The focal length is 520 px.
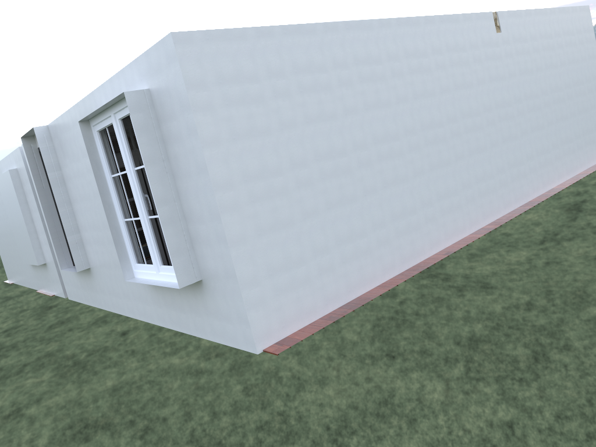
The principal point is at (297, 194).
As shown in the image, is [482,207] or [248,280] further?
[482,207]

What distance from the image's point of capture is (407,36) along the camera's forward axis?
655 centimetres

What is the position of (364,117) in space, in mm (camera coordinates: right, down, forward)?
(762, -886, 5941)

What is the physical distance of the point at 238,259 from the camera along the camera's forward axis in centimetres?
474

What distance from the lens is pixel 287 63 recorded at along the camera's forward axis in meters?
5.30

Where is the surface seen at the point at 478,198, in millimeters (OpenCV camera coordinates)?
(2538, 57, 7260)

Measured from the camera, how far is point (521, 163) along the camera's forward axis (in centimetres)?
808

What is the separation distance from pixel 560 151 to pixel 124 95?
739 centimetres

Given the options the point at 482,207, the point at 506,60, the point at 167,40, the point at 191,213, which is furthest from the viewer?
the point at 506,60

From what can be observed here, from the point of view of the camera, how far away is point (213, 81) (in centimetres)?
473

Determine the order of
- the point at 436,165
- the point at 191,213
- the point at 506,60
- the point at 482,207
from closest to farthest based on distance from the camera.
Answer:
the point at 191,213, the point at 436,165, the point at 482,207, the point at 506,60

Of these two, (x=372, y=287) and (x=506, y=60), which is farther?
(x=506, y=60)

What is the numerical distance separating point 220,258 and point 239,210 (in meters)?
0.49

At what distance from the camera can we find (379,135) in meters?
6.08

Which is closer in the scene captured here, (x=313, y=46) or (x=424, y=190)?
(x=313, y=46)

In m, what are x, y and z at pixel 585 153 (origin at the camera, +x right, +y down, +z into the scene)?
(5.35, -0.76, 9.59)

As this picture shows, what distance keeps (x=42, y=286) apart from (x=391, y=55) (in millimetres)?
9130

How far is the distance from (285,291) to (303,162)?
1.32 m

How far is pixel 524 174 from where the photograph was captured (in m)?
8.13

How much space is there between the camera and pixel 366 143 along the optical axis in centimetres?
593

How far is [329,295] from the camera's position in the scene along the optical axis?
5.40 meters

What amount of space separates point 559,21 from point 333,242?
6839mm

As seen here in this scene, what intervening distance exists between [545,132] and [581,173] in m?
1.35
